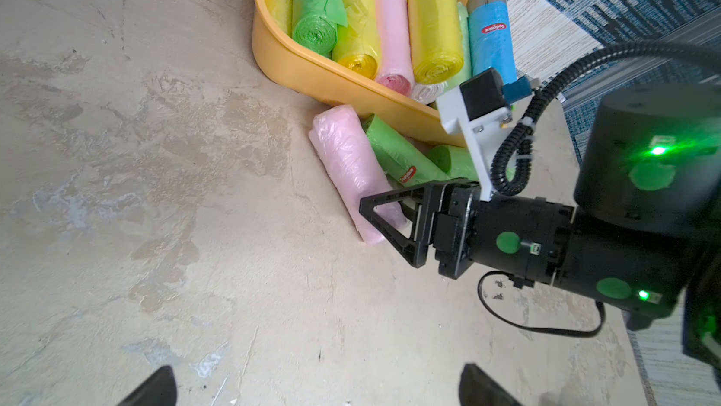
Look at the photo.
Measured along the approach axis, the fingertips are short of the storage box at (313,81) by 10.1 in.
